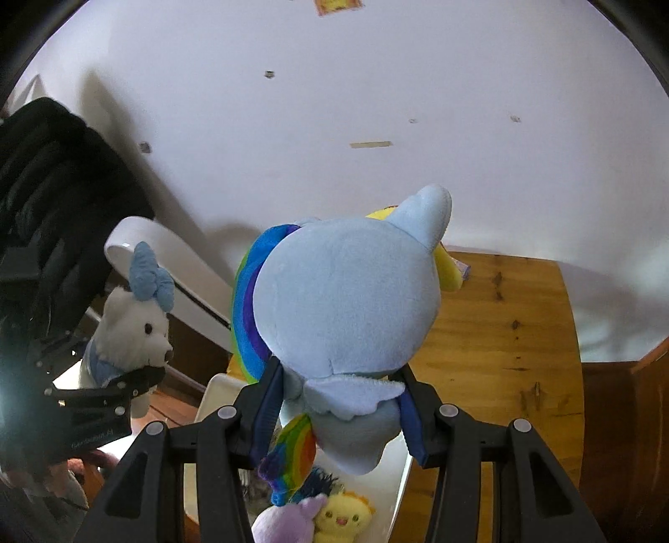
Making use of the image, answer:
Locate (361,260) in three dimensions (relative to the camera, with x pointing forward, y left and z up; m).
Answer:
(0.088, -0.009, 0.009)

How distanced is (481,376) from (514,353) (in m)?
0.07

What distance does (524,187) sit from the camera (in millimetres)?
331

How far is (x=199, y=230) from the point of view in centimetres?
65.3

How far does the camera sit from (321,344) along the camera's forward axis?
8.8 centimetres

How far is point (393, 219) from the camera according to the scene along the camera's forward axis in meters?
0.10

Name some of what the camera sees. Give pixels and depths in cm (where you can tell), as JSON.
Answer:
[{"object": "purple plush", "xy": [289, 522]}, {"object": "white bin", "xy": [218, 401]}, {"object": "light blue plush pony", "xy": [347, 301], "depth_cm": 8.6}, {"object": "yellow plush", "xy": [343, 516]}]

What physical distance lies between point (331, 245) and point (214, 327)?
0.77 meters

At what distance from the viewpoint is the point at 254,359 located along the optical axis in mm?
114

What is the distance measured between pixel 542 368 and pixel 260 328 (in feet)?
1.41

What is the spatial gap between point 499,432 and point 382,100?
15.73 inches

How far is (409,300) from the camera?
8.6 cm

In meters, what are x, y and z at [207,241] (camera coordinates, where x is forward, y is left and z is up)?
(0.687, 0.375, 0.132)

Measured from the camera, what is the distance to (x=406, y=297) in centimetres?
8.6

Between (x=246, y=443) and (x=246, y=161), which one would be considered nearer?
(x=246, y=443)

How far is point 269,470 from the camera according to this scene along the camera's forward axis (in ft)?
0.24

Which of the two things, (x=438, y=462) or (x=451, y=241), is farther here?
(x=451, y=241)

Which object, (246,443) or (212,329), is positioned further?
(212,329)
